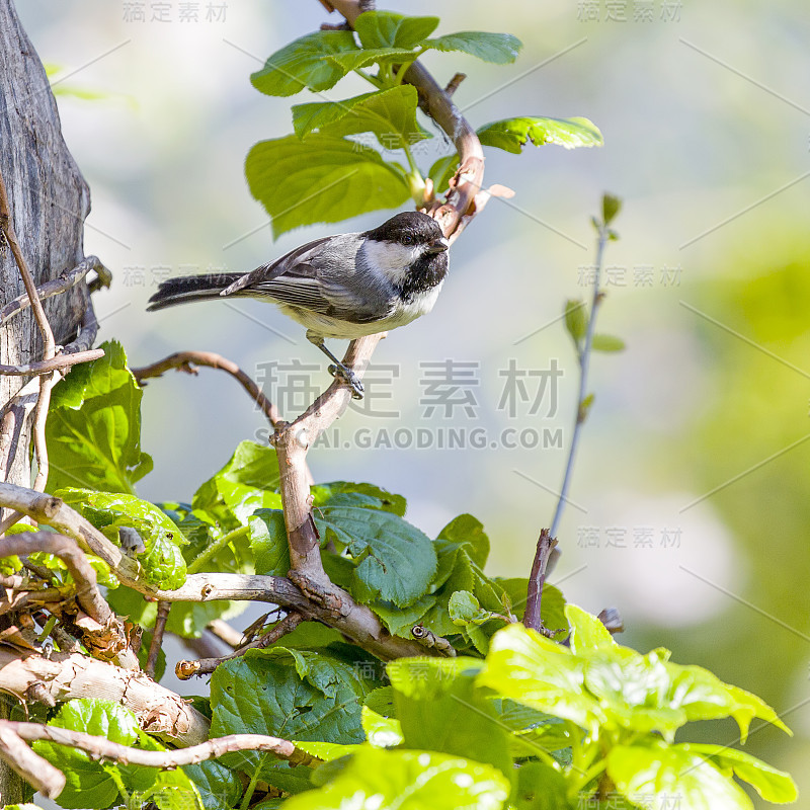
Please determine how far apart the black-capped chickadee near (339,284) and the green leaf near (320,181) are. 4.4 cm
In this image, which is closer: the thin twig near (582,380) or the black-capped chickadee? the thin twig
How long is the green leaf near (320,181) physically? 6.3 cm
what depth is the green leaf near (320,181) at 44.7 cm
